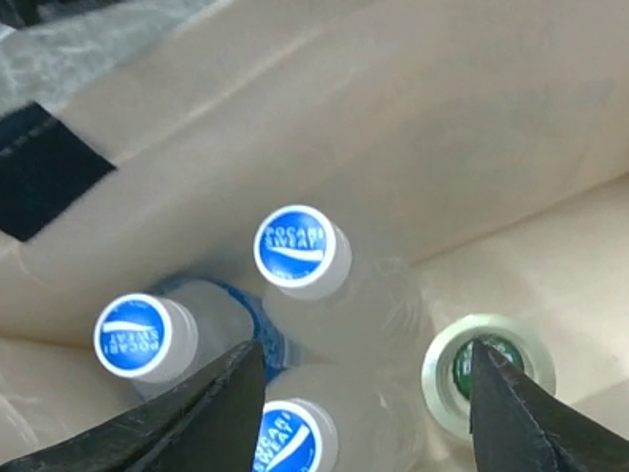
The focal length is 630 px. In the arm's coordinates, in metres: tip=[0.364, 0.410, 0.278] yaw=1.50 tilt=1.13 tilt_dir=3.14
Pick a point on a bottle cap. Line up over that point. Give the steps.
Bottle cap: pixel (301, 251)
Where the gripper would land: (422, 395)
Error right in the image: about -0.031 m
Error up in the image: about 0.043 m
Image right, in the arm's axes = (cos(yaw), sin(yaw)) = (cos(1.50), sin(1.50)) = (0.071, 0.997)
Image up, in the arm's axes = (-sin(yaw), cos(yaw)) = (-0.997, 0.071)
Move = error right * image right + error up * image up = -0.031 * (0.071, 0.997) + 0.043 * (-0.997, 0.071) = (-0.045, -0.028) m
Target = tip + move = (0.364, 0.410) + (-0.045, -0.028) = (0.319, 0.382) m
Distance to move = sqrt((-0.045)^2 + (-0.028)^2) = 0.053 m
Lined up before the move (within 0.02 m)? 0.053 >= 0.02, so no
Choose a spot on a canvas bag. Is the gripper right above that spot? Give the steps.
Canvas bag: pixel (615, 146)
Where the gripper would land: (422, 395)
Error right in the image: about 0.105 m
Error up in the image: about 0.138 m
Image right, in the arm's axes = (cos(yaw), sin(yaw)) = (cos(1.50), sin(1.50)) = (0.071, 0.997)
Image up, in the arm's axes = (-sin(yaw), cos(yaw)) = (-0.997, 0.071)
Move = error right * image right + error up * image up = 0.105 * (0.071, 0.997) + 0.138 * (-0.997, 0.071) = (-0.130, 0.114) m
Target = tip + move = (0.364, 0.410) + (-0.130, 0.114) = (0.234, 0.524) m
Distance to move = sqrt((-0.130)^2 + 0.114^2) = 0.173 m
Lined up (within 0.02 m)? 0.173 >= 0.02, so no
